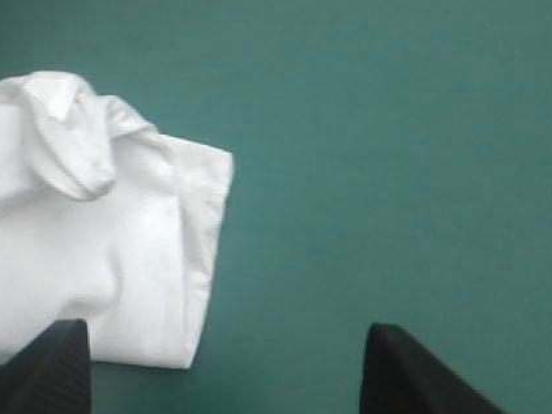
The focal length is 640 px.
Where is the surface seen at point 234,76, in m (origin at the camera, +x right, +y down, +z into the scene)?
(-0.023, -0.072, 0.353)

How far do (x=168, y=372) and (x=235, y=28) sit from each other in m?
0.19

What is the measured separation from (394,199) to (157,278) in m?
0.13

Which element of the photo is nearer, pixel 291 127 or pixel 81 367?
pixel 81 367

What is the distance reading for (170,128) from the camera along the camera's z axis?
34.0 cm

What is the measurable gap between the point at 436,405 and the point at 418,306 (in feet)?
0.80

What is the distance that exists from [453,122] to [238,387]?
182 mm

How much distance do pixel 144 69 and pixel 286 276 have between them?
0.14 metres

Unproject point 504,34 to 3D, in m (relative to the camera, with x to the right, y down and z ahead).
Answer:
(0.128, -0.098, 0.379)

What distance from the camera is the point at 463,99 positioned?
1.200ft

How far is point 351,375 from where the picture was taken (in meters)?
0.32

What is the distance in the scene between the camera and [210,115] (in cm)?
34.5

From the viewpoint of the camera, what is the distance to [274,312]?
0.32 metres

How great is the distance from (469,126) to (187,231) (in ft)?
0.54

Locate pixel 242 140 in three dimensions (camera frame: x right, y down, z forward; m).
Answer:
(-0.018, -0.036, 0.344)

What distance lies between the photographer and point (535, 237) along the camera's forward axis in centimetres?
34.8

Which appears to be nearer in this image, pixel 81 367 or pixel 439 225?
pixel 81 367

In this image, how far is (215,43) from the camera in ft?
1.17

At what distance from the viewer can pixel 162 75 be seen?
348mm

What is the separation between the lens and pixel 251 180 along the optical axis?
0.34 m

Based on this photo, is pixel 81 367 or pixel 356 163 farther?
pixel 356 163
